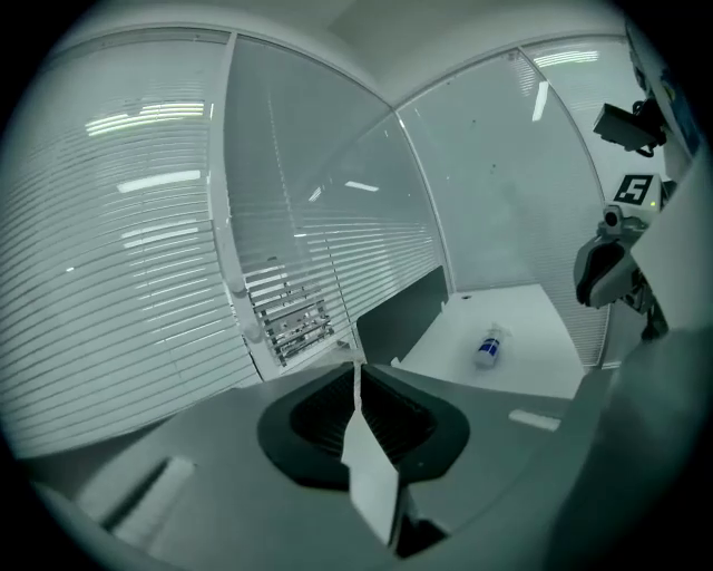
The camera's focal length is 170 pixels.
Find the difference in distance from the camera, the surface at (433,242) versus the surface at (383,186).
12.8 inches
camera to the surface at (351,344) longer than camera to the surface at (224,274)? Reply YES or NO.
YES
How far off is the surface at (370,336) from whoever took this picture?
18.6 inches
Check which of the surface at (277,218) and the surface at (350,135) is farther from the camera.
the surface at (350,135)
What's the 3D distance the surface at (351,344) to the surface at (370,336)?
2.3 inches
